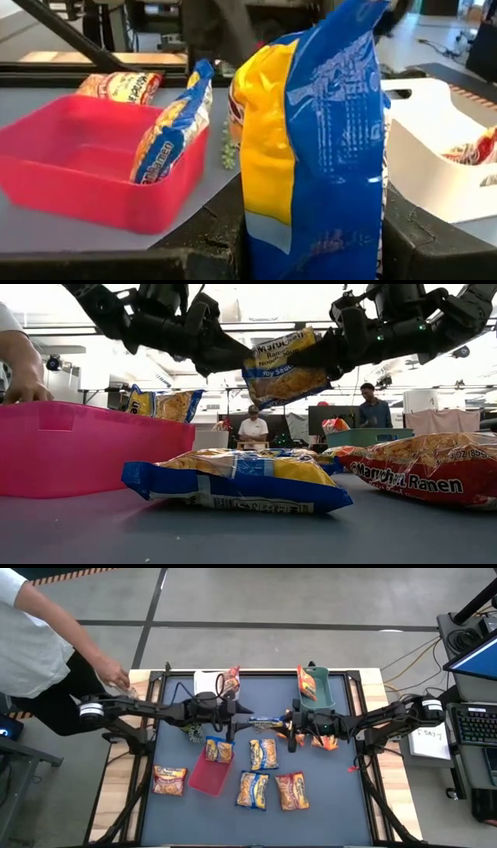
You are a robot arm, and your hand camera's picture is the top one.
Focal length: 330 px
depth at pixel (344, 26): 6.0cm
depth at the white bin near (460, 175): 28.7cm
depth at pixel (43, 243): 30.6cm
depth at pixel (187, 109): 27.6cm
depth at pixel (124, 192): 28.7cm
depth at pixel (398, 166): 35.8cm
